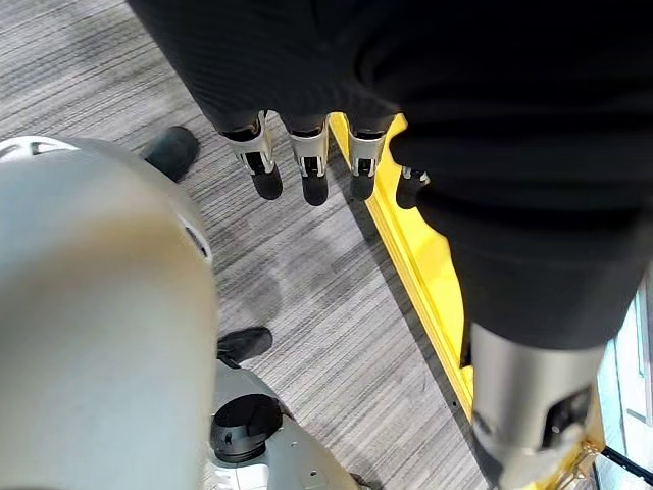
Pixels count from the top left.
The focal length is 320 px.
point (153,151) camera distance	51.9 cm
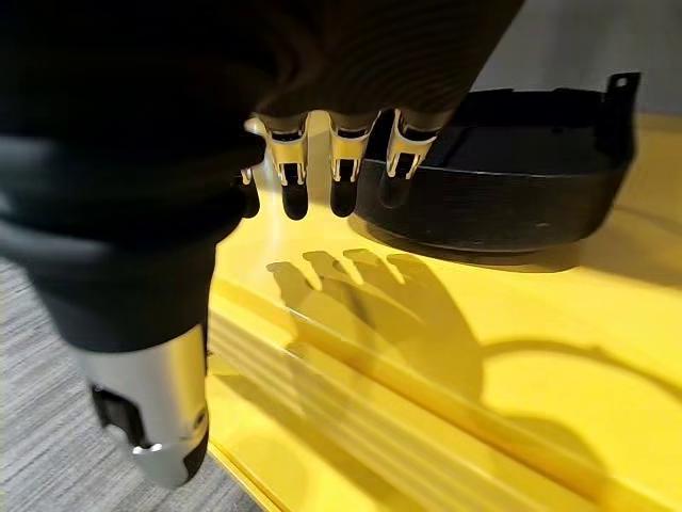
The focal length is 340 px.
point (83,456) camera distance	74.8 cm
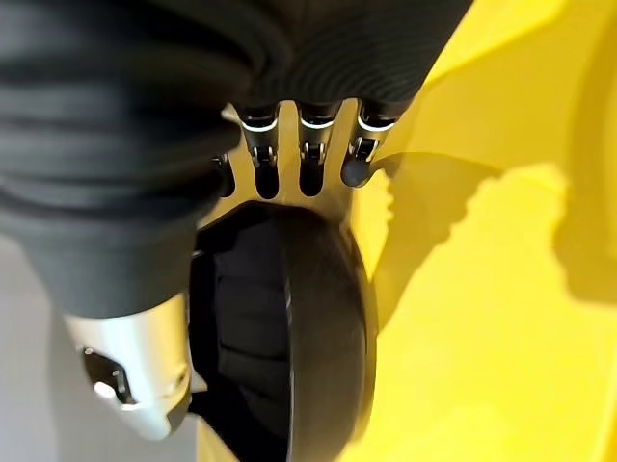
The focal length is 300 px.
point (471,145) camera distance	16.1 cm
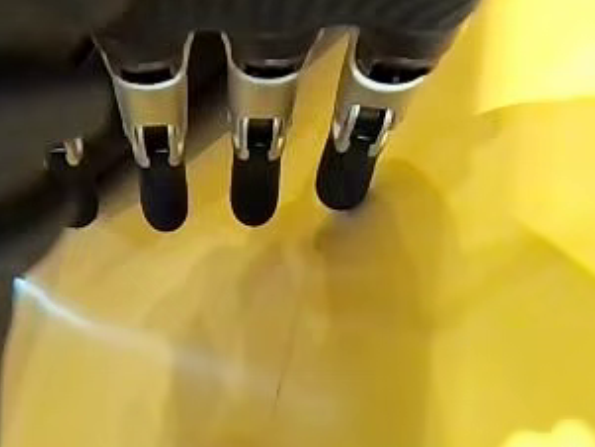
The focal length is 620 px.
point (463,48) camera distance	18.9 cm
